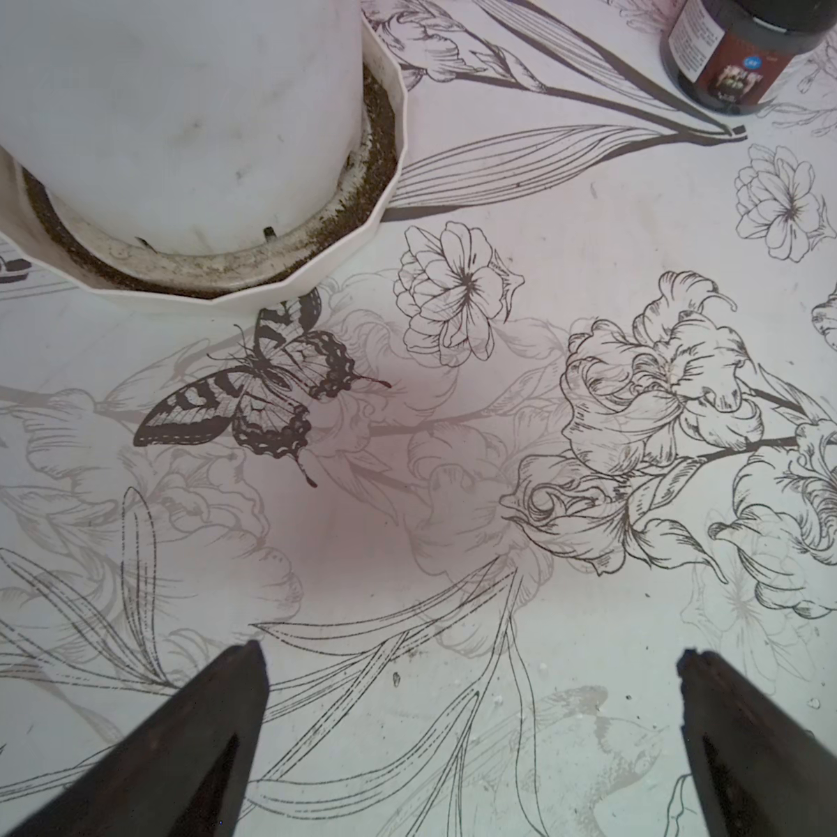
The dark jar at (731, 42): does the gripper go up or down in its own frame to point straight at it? In the end effector's frame, pointing straight at the dark jar at (731, 42) requires the gripper to move up.
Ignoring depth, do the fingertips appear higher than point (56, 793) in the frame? Yes.
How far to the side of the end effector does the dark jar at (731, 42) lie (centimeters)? Just about 12.0 centimeters to the right.
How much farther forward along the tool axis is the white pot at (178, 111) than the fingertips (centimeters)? 8.7 centimeters.
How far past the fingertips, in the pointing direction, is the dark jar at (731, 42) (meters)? Something like 0.208 meters.
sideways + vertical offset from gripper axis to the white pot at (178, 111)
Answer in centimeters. It's 8.2 centimeters to the left and 9.8 centimeters up.
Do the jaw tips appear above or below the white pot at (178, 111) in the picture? In the picture, the jaw tips are below the white pot at (178, 111).
